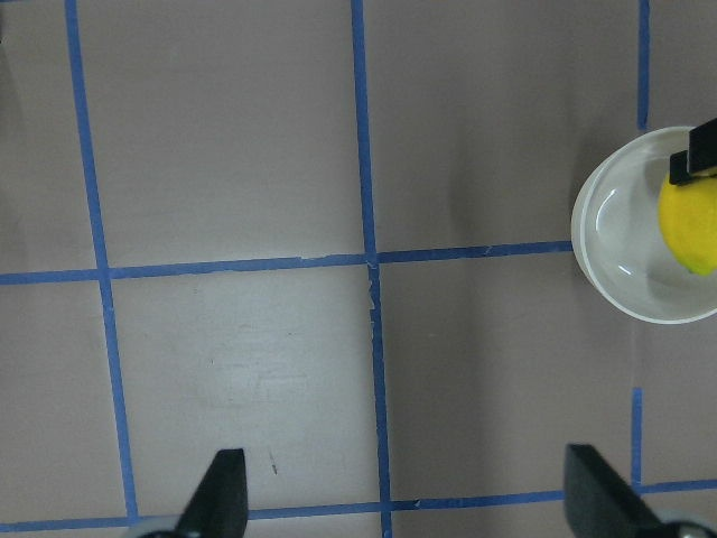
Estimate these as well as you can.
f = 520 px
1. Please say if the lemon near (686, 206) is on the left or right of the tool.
Right.
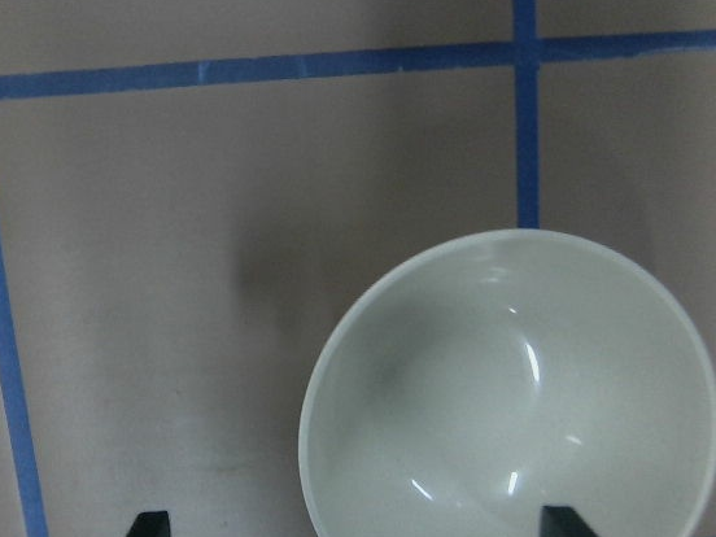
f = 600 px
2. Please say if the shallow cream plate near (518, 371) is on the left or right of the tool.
Right.
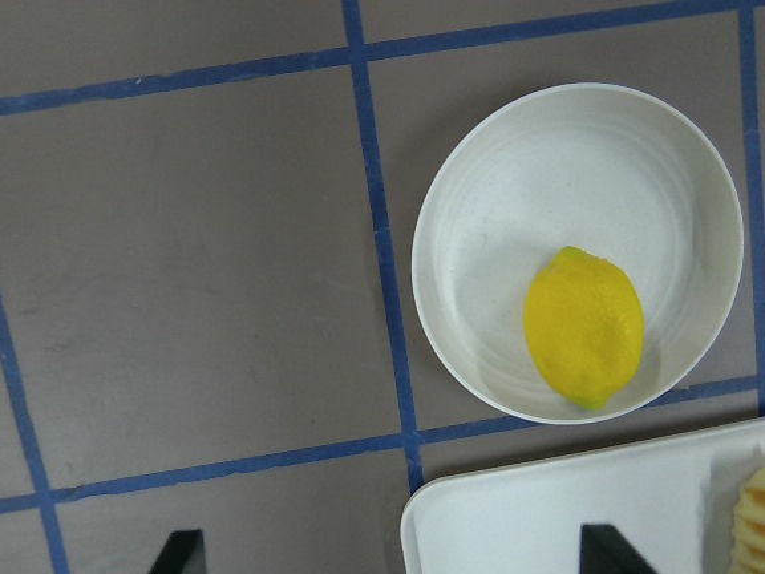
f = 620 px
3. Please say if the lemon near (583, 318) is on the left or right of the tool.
Right.
